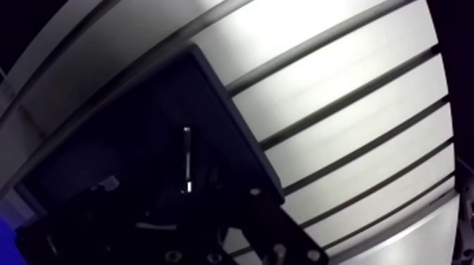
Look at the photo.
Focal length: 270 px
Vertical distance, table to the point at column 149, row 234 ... 10.9 cm
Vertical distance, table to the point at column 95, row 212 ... 9.2 cm
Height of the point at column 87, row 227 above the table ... 10.1 cm
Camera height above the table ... 17.8 cm
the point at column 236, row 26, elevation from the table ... 0.0 cm
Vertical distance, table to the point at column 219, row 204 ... 8.7 cm
